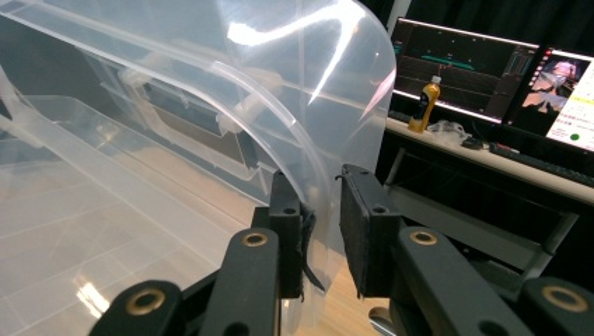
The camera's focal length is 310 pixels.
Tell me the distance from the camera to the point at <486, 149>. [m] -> 1.28 m.
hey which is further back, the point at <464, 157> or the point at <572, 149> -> The point at <572, 149>.
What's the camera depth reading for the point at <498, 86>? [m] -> 1.33 m.
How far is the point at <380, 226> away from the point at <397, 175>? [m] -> 1.70 m.
